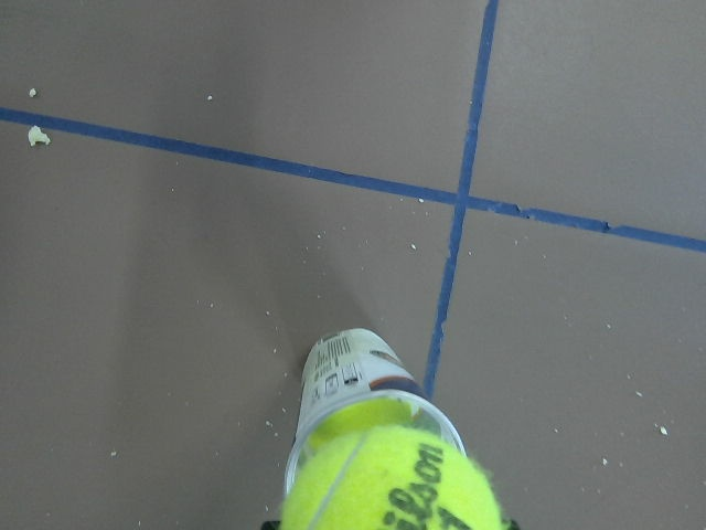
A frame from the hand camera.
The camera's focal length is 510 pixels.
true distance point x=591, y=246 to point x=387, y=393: 29.5 cm
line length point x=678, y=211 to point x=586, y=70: 14.3 cm
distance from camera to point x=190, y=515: 41.8 cm
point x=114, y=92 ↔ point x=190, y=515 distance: 34.6 cm
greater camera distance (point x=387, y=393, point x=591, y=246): Point x=591, y=246
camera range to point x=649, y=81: 42.8 cm
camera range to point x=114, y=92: 40.4 cm
